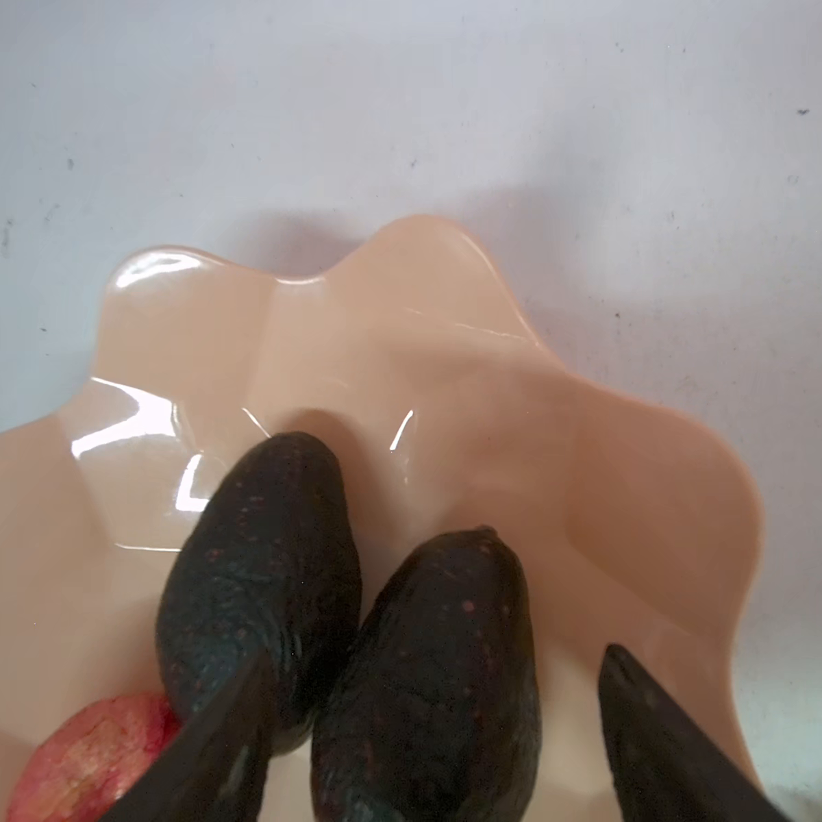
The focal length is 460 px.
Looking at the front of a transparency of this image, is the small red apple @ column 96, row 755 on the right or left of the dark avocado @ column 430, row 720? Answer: left
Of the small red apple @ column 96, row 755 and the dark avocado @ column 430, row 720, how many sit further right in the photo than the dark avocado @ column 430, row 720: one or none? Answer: none
